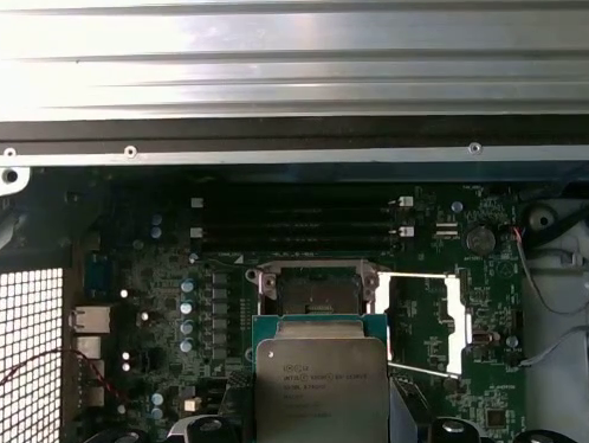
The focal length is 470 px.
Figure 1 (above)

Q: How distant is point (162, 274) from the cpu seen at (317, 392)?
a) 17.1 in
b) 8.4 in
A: b
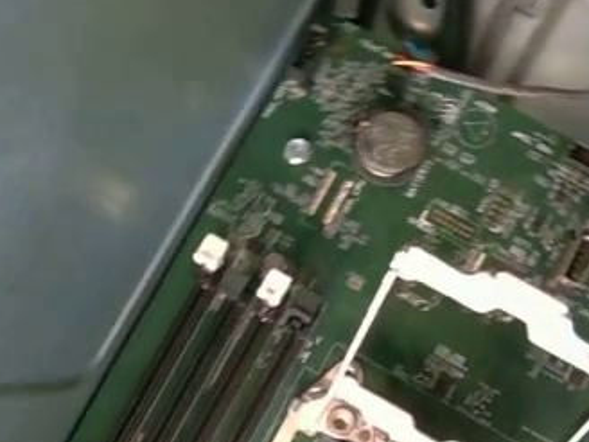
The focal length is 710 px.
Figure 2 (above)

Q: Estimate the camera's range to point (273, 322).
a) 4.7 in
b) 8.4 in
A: b
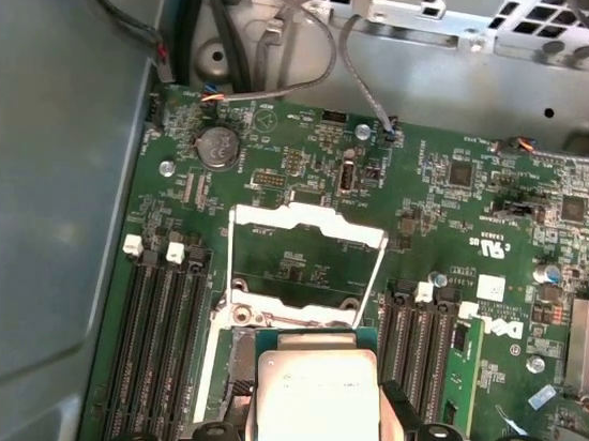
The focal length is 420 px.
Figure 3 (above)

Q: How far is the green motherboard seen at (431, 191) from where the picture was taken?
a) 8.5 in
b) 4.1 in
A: a
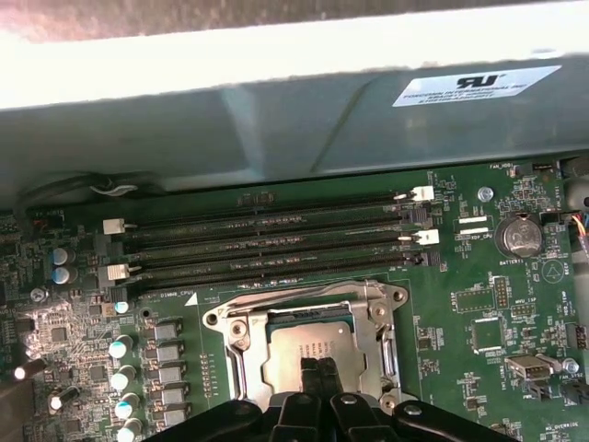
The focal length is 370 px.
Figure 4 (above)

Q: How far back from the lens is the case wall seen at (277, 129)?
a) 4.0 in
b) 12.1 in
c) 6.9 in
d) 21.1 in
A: a
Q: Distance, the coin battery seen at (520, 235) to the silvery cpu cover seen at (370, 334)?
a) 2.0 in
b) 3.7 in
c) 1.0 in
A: b
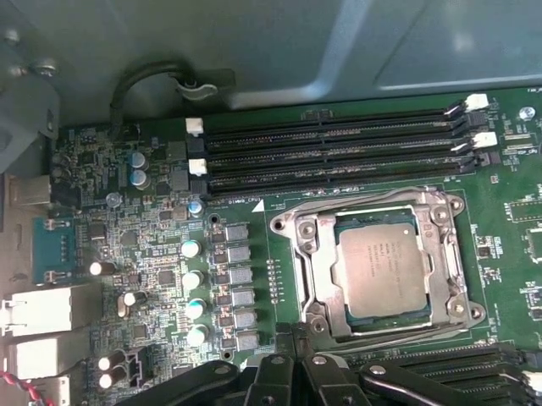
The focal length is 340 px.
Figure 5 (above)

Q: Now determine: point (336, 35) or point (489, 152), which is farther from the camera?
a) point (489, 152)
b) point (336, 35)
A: a
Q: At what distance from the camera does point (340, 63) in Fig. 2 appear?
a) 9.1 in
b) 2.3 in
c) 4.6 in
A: a
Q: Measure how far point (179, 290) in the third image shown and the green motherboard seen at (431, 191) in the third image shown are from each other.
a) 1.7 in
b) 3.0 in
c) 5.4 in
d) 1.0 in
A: c
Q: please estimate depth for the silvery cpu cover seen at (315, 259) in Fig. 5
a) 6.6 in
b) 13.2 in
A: a
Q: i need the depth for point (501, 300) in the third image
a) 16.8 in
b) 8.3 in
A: b
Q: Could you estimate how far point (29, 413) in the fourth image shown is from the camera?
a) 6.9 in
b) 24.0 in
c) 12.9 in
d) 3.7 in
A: a
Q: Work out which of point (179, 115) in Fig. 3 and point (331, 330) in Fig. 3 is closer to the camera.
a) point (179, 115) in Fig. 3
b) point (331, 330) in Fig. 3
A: b
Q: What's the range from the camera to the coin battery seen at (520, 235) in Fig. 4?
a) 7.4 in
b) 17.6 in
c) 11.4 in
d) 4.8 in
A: a
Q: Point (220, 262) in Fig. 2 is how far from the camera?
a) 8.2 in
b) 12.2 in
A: a
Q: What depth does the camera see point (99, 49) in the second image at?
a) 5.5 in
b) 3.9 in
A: a
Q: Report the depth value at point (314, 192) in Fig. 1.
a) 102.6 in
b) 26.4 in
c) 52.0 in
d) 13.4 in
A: d
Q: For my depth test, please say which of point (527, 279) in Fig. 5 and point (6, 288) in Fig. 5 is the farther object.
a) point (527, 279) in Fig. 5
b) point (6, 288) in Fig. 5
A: a
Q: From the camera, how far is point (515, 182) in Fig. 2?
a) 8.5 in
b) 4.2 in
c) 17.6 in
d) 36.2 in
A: a
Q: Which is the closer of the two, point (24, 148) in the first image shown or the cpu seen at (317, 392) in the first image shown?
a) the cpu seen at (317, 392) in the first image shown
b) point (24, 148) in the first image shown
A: a
